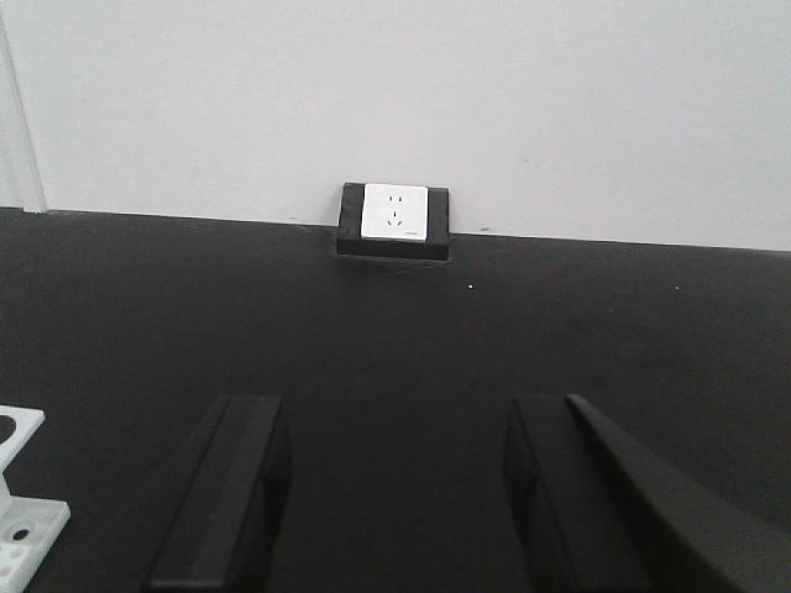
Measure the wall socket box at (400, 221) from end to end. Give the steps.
Actual size ≈ 14.4 cm
Edges: (339, 218), (448, 224)
Apparent size = sqrt((448 - 339)^2 + (224 - 218)^2) = 109 px
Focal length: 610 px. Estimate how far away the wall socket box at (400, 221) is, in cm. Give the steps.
Distance = focal length * actual size / apparent size = 610 * 14.4 / 109 = 80.6 cm
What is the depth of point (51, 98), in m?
0.80
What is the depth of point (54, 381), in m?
0.55
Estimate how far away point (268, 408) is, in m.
0.11
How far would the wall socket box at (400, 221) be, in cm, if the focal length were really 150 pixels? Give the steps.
Distance = focal length * actual size / apparent size = 150 * 14.4 / 109 = 19.8 cm
